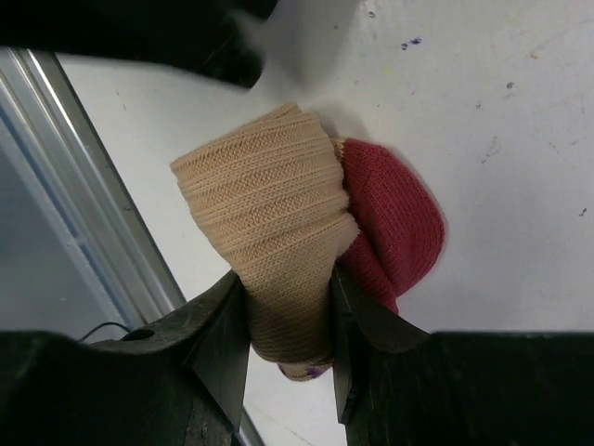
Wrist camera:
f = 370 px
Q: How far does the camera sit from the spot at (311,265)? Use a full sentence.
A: The spot at (311,265) has a depth from the camera of 114 mm.
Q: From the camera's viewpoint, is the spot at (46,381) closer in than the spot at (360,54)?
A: Yes.
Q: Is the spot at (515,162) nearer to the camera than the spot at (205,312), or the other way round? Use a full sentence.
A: Comparing the spot at (205,312) and the spot at (515,162), the smaller distance from the camera belongs to the spot at (205,312).
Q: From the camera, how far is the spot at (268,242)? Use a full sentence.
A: The spot at (268,242) is at a depth of 109 mm.
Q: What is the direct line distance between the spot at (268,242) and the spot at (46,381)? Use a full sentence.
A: Between the spot at (268,242) and the spot at (46,381), the distance is 75 mm.
